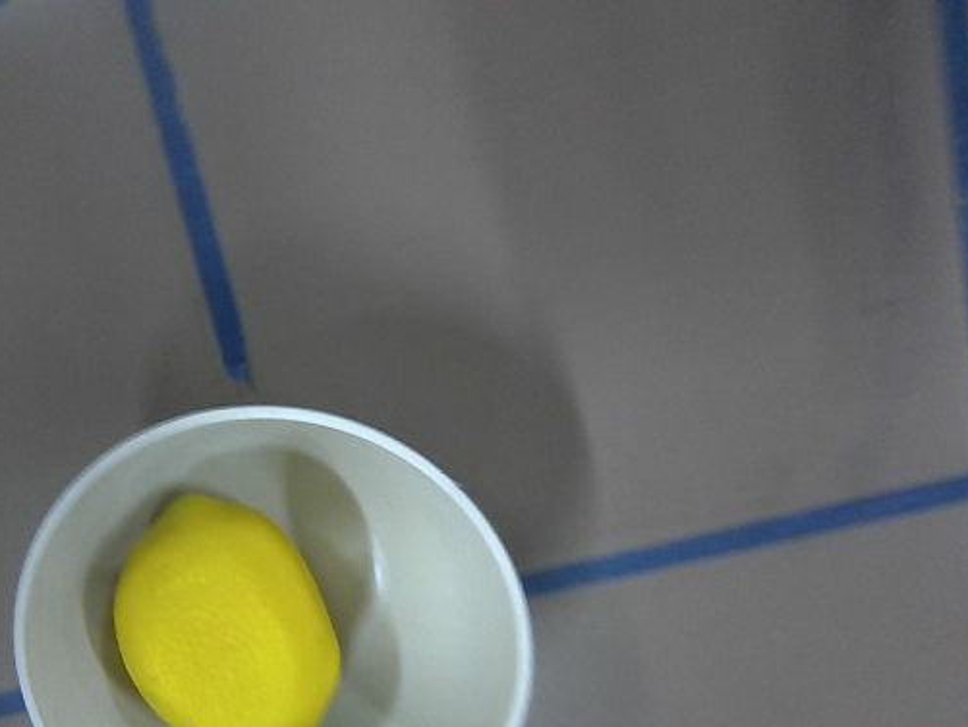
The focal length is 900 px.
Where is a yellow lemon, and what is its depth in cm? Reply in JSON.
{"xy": [225, 633], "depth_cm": 27.1}
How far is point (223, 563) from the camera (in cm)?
27.3
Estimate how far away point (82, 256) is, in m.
0.305
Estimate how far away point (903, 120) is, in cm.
27.9
